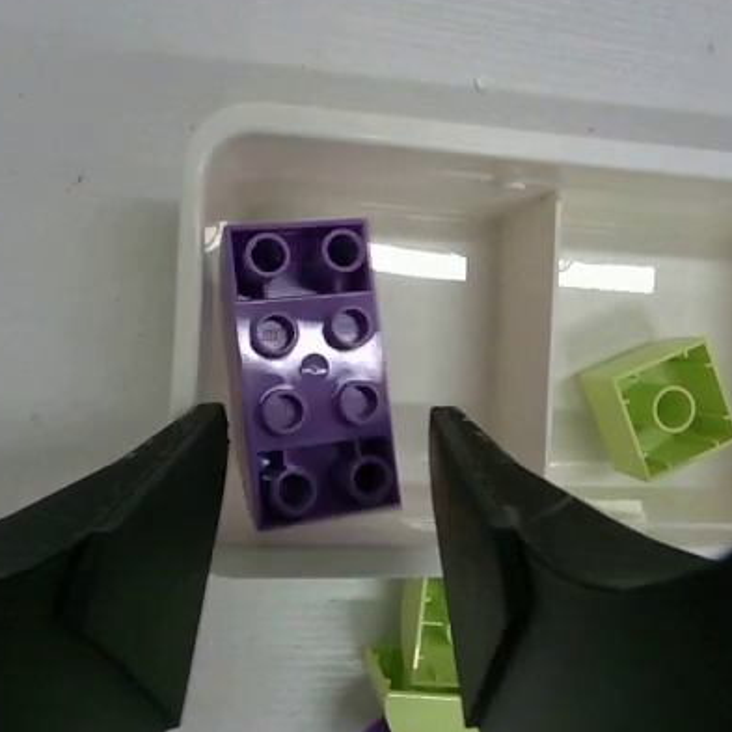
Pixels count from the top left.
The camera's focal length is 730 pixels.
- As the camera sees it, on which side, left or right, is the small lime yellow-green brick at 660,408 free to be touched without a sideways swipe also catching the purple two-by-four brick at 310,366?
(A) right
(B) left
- A
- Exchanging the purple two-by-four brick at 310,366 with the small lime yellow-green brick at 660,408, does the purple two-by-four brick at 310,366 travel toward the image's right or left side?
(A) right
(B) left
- A
